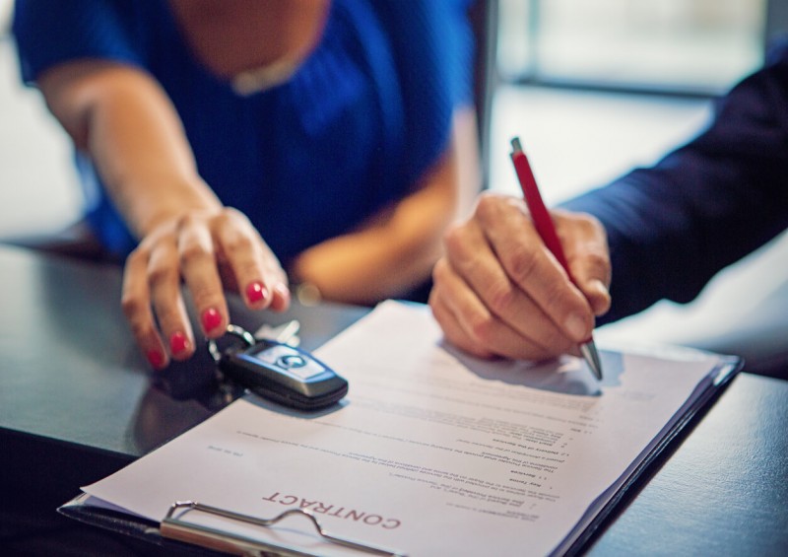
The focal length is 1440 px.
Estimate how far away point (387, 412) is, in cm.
68.4
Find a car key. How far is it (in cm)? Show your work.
Location: (279, 372)
Edges: (208, 345), (344, 395)
Span in the image = √((344 − 208)² + (395 − 345)²) = 145 px
True span ≈ 7.0 cm
Depth = focal length × true span / span in the image = 1440 × 7.0 / 145 = 69.5 cm
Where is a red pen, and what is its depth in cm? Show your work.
Location: (549, 236)
Edges: (513, 139), (600, 378)
Span in the image = √((600 − 513)² + (378 − 139)²) = 254 px
True span ≈ 13.0 cm
Depth = focal length × true span / span in the image = 1440 × 13.0 / 254 = 73.7 cm
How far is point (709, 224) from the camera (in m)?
0.89
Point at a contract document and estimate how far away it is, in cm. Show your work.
Location: (427, 445)
Edges: (83, 489), (733, 371)
Span in the image = √((733 − 83)² + (489 − 371)²) = 661 px
True span ≈ 29.8 cm
Depth = focal length × true span / span in the image = 1440 × 29.8 / 661 = 64.9 cm
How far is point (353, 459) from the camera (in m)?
0.64
